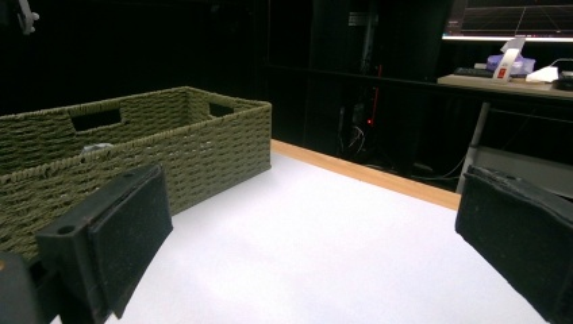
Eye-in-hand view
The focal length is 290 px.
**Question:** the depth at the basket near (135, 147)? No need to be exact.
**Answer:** 13 inches

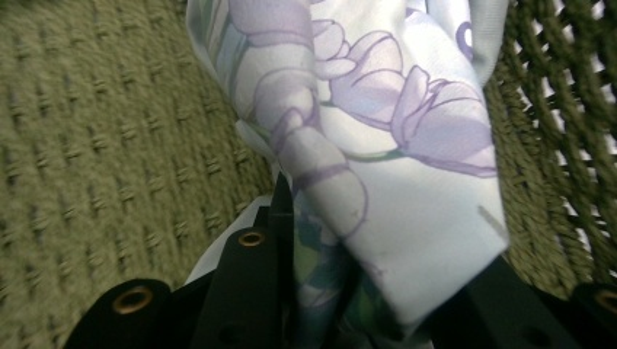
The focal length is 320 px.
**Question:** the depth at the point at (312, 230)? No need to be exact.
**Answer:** 3 inches

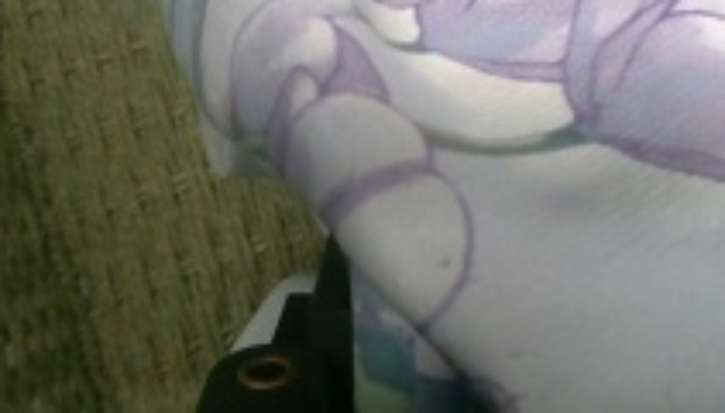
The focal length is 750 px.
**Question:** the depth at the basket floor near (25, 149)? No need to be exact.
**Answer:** 10 inches

